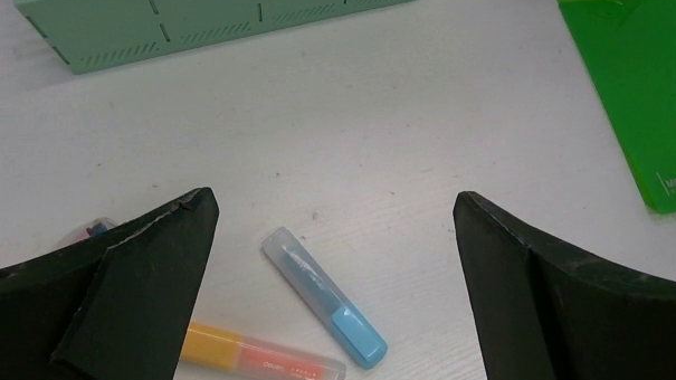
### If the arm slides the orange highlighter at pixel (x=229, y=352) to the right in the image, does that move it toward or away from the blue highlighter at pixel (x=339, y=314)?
Toward

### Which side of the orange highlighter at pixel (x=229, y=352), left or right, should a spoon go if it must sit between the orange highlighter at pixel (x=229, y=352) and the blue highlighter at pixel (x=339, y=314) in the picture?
Right

